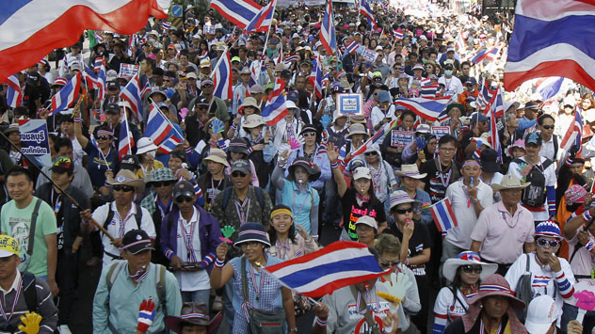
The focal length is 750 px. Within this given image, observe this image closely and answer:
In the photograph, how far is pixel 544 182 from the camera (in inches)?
295

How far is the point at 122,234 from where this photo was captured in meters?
5.82

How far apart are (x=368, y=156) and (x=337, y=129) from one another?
1807mm

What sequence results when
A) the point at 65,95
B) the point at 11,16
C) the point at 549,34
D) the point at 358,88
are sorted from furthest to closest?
the point at 358,88 > the point at 65,95 > the point at 549,34 > the point at 11,16

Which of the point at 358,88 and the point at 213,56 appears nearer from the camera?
the point at 358,88

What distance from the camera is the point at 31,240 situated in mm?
5504

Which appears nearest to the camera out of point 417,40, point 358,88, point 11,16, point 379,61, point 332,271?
point 332,271

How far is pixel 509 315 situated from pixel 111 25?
3955mm

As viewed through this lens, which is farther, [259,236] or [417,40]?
[417,40]

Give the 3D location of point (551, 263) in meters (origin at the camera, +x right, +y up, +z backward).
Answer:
(1.76, -0.67, -5.25)

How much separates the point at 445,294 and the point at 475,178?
87.2 inches

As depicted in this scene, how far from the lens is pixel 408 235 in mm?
6031

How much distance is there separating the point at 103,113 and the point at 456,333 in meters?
7.68

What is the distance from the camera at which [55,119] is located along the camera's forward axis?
972 centimetres

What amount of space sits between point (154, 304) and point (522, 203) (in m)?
4.26

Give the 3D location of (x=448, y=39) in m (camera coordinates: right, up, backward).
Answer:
(5.67, 4.80, -28.16)

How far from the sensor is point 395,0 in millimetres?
65915

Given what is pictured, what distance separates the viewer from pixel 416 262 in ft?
20.2

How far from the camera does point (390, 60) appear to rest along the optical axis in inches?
733

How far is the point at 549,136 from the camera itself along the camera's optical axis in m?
9.06

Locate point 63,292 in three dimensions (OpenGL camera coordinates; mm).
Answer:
(-2141, -1145, -6918)

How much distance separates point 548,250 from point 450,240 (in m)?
1.69

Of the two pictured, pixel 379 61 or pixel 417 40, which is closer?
pixel 379 61
